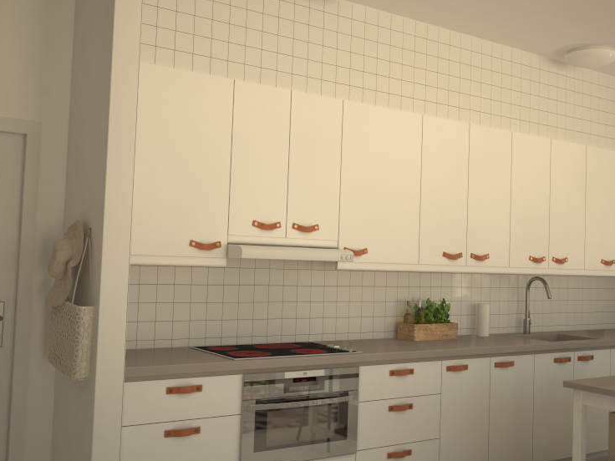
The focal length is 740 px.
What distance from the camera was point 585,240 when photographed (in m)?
5.34

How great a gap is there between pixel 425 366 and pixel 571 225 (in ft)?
5.99

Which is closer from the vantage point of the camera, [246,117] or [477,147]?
[246,117]

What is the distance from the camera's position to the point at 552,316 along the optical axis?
5637 mm

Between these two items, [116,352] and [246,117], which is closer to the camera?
[116,352]

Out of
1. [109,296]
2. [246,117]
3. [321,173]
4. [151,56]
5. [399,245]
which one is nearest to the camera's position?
[109,296]

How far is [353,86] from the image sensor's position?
4.22m

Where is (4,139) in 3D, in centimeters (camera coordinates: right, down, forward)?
(-142, -43, 354)

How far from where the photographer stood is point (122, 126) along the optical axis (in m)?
3.19

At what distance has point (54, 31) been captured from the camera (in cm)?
364

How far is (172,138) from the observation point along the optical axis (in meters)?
3.61

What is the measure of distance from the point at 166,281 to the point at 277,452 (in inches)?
41.4

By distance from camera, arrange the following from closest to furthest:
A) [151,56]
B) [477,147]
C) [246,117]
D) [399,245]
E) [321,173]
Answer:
[151,56]
[246,117]
[321,173]
[399,245]
[477,147]

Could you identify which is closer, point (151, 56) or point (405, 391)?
point (151, 56)

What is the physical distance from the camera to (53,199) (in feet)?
11.9

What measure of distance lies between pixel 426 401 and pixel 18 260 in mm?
2284

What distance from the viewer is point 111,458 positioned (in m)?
3.15

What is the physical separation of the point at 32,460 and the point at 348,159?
2221 millimetres

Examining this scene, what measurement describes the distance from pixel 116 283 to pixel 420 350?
5.89 ft

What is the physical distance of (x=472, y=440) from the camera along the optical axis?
4.37 metres

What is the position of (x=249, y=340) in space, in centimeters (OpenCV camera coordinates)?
(-33, 62, 420)

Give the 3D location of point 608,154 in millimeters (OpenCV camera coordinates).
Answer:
(2278, -572, 5513)

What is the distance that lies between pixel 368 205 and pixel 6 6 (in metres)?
2.11
